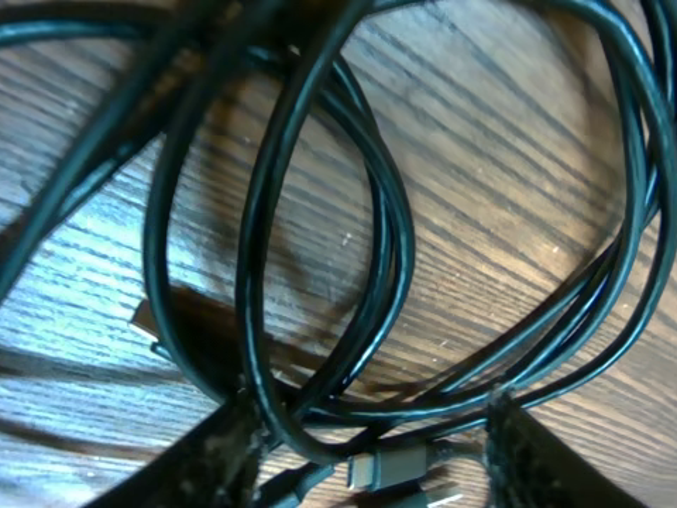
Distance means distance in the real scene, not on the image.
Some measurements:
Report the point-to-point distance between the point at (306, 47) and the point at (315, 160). Roughly 2.5 cm
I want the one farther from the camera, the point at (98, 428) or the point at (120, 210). The point at (98, 428)
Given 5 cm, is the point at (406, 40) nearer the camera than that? Nope
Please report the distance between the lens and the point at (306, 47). Roughly 7.8 cm
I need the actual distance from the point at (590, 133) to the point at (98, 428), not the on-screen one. Roughly 14.7 cm
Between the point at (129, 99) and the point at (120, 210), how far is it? Roughly 2.4 cm
